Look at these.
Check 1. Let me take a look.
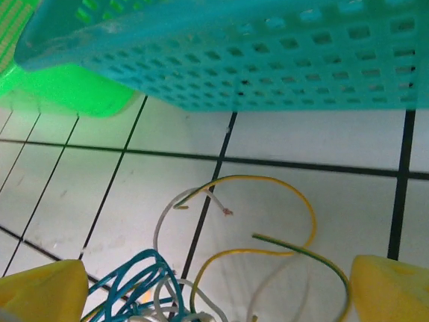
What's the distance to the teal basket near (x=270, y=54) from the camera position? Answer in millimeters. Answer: Somewhere near 108 mm.
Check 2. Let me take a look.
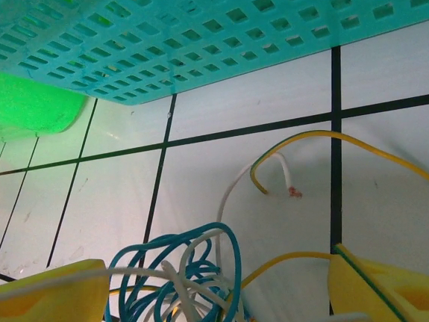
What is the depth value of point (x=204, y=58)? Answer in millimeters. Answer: 138 mm, roughly.
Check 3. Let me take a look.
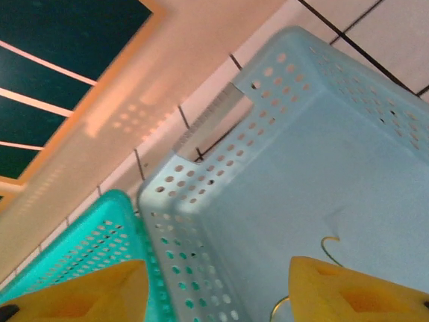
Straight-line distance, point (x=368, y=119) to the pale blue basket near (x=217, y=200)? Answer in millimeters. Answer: Roughly 167 mm in a straight line.
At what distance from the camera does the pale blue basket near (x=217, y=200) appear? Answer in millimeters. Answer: The pale blue basket near (x=217, y=200) sits about 325 mm away.
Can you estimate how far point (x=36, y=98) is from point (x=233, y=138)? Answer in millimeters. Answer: Somewhere around 238 mm.
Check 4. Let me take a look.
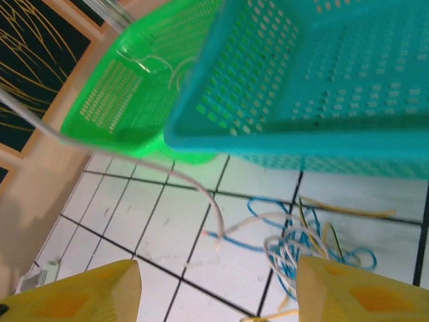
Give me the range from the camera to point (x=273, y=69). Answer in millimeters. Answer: 326 mm, roughly.
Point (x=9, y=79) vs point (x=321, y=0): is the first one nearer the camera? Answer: No
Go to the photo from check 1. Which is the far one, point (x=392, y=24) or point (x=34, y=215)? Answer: point (x=34, y=215)
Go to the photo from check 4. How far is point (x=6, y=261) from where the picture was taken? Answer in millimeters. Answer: Close to 598 mm.
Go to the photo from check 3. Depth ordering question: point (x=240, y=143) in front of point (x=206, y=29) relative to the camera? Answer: Yes
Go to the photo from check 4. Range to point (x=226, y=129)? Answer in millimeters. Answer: About 288 mm.
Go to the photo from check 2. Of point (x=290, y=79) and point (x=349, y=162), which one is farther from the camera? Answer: Point (x=290, y=79).
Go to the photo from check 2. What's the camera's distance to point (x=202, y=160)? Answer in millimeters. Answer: Point (x=202, y=160) sits about 157 mm away.
